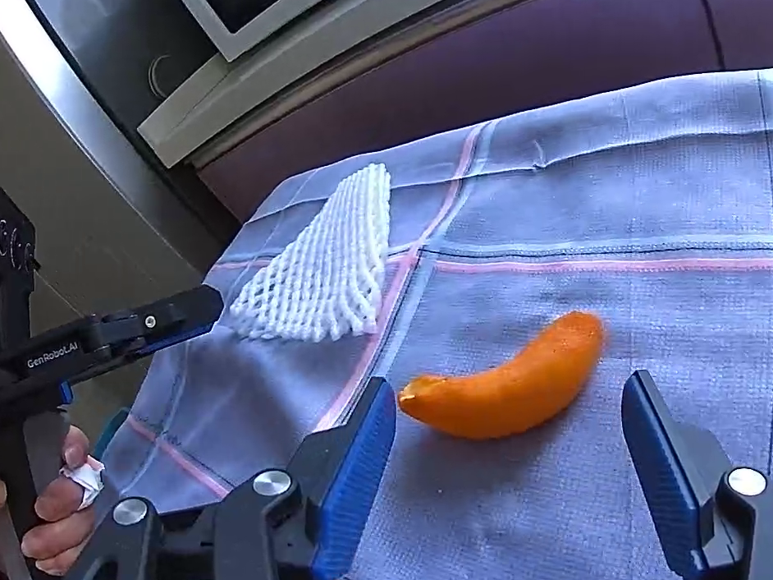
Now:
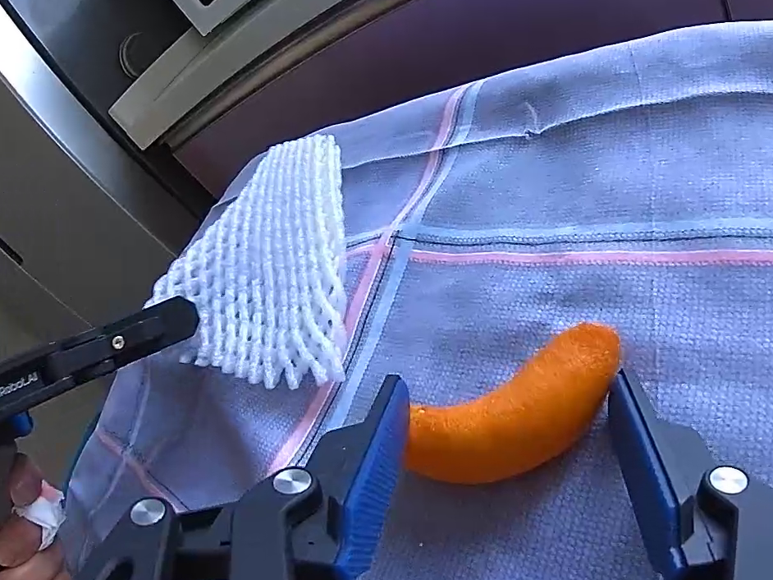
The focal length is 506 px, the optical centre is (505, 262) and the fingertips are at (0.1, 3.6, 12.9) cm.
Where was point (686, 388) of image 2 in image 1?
[654, 362]
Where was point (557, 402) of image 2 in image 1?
[555, 371]
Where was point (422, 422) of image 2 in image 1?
[444, 389]
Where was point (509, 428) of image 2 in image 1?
[515, 393]
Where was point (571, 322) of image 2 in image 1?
[566, 313]
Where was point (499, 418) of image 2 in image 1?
[507, 385]
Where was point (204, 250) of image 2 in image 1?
[256, 254]
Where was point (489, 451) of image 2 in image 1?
[498, 412]
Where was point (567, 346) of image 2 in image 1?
[562, 329]
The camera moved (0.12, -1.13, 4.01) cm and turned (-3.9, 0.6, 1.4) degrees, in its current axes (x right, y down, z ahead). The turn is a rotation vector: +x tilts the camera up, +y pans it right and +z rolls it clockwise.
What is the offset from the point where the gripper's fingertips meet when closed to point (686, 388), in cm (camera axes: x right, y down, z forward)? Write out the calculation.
In image 1: (654, 362)
Lens distortion: small
Without the rotation = (654, 362) rotated by (3.9, -0.6, -1.4) degrees = (649, 323)
Parallax in y = 323 - 388 = -65 px
Pixels from centre = 323 - 262 = 61 px
Depth = (focal length * move down - pixels from centre * move ahead) / parallax = (506 * (-1.13) - 61 * 4.01) / (-65) = (-571.78 - 244.61) / (-65) = -816.39 / (-65) = 12.6 cm
Right of the camera ≈ 4.8 cm
Down from the camera ≈ 3.4 cm
From the fingertips = (right, down, depth) - fingertips = (4.8, 3.4, 12.6) - (0.1, 3.6, 12.9) = (4.7, -0.2, -0.3) cm
Between the fingers? maybe
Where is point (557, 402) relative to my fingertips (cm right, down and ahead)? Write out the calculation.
In image 1: (555, 371)
Lens distortion: small
Without the rotation = (555, 371) rotated by (3.9, -0.6, -1.4) degrees = (551, 334)
Parallax in y = 334 - 402 = -68 px
Pixels from centre = 334 - 262 = 72 px
Depth = (focal length * move down - pixels from centre * move ahead) / parallax = (506 * (-1.13) - 72 * 4.01) / (-68) = (-571.78 - 288.72) / (-68) = -860.5 / (-68) = 12.7 cm
Right of the camera = (x - centre x) * depth / focal length = (557 - 505) * 12.7 / 506 = 1.3 cm
Down from the camera = (y - centre y) * depth / focal length = (402 - 262) * 12.7 / 506 = 3.5 cm
From the fingertips = (right, down, depth) - fingertips = (1.3, 3.5, 12.7) - (0.1, 3.6, 12.9) = (1.2, -0.1, -0.2) cm
Between the fingers? yes
